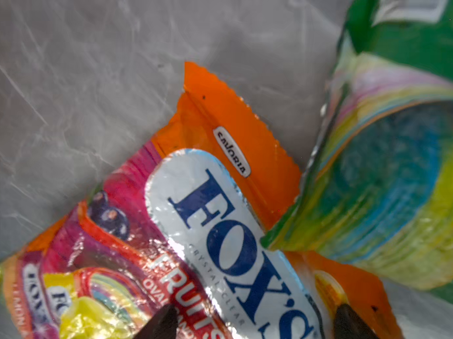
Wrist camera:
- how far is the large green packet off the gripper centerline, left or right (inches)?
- 1.9 inches right
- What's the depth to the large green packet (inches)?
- 2.3 inches
